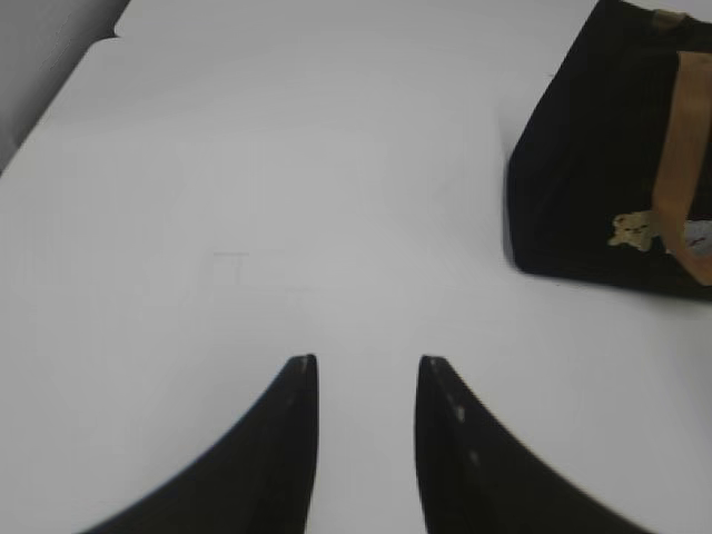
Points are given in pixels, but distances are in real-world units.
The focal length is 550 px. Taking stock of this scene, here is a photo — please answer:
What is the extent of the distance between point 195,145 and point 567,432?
0.364m

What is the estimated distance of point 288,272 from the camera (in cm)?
39.4

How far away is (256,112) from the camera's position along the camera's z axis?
0.518 metres

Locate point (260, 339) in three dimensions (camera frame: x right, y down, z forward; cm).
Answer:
(-6.2, 5.9, 35.4)

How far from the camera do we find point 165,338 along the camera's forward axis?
1.136 feet

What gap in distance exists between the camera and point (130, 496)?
11.23 inches

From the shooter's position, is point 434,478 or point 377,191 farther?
point 377,191

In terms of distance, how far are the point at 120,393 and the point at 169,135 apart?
0.248m

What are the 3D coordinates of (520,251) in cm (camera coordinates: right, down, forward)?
(13.0, 0.2, 43.4)

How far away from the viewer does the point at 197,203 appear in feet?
1.410

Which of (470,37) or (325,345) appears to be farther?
(470,37)

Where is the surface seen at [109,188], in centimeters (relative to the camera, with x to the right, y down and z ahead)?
(-19.3, -4.7, 43.1)

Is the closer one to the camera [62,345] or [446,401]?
[446,401]

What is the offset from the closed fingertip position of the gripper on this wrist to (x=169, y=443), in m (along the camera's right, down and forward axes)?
(-0.106, 0.072, 0.185)

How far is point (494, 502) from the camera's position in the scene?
68 millimetres

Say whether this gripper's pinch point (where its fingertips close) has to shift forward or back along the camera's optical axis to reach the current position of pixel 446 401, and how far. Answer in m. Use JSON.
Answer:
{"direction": "back", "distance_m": 0.024}

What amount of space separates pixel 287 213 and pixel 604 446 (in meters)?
0.272

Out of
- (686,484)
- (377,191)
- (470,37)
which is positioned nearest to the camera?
(686,484)

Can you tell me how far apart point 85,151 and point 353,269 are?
249 millimetres

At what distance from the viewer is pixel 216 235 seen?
409 millimetres

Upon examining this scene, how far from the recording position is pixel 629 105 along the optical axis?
14.19 inches

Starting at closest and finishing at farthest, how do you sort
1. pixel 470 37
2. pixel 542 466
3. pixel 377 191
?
1. pixel 542 466
2. pixel 377 191
3. pixel 470 37

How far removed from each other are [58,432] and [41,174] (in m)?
0.225

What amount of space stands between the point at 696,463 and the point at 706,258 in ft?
0.491

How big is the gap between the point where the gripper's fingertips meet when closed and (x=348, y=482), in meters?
0.204

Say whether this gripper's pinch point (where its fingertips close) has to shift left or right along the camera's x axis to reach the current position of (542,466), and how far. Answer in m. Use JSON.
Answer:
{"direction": "right", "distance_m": 0.024}

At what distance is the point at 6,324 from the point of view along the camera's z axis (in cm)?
34.0
